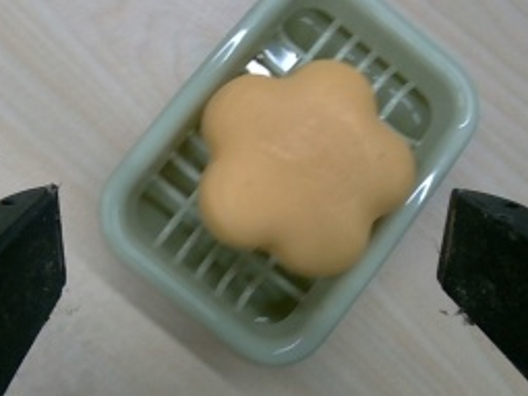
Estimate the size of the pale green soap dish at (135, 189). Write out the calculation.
Physical span ~ 12.0 cm
Edges: (181, 304), (406, 21)
Span in pixels = sqrt((406 - 181)**2 + (304 - 21)**2) = 362 px
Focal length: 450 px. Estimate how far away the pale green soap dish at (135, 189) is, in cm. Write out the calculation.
Depth = focal length * physical span / span in pixels = 450 * 12.0 / 362 = 14.9 cm
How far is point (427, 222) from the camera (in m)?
0.179
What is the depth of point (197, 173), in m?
0.157
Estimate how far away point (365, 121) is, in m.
0.128
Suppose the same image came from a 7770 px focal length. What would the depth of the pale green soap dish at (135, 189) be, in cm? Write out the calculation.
Depth = focal length * physical span / span in pixels = 7770 * 12.0 / 362 = 257.6 cm
